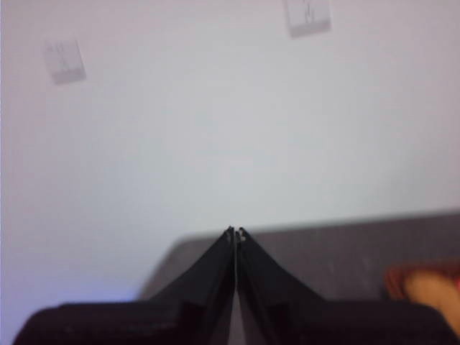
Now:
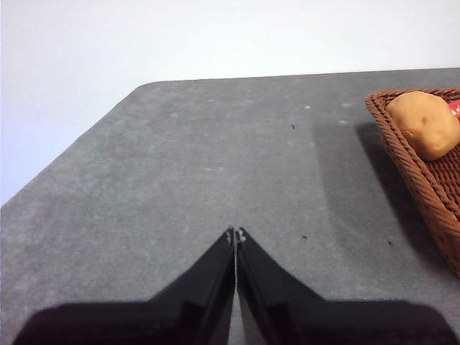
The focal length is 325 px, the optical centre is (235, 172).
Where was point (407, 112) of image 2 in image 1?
[422, 297]
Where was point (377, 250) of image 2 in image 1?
out of view
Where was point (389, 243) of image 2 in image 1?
out of view
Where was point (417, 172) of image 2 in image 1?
out of view
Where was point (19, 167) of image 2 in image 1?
hidden
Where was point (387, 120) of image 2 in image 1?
hidden
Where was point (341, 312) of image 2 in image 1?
on the gripper
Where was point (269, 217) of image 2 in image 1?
out of view
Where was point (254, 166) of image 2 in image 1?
out of view
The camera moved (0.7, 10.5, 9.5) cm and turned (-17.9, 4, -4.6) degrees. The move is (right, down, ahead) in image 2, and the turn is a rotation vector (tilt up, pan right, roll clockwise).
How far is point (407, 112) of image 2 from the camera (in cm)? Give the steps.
Match in image 1: (422, 297)
Lens distortion: small
Without the rotation = (422, 297) rotated by (17.9, -4, 4.6) degrees = (376, 200)
Disparity in y = 200 − 112 = 88 px
Pixels from centre = 200 − 172 = 28 px
Depth = (focal length × move down − pixels from centre × move ahead) ÷ disparity = (325 × 10.5 − 28 × 9.5) ÷ 88 = (3412.5 − 266) ÷ 88 = 3146.5 ÷ 88 = 35.8 cm
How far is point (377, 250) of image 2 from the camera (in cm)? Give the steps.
Match in image 1: out of view, so can't triangulate
Depth ≈ 27.7 cm
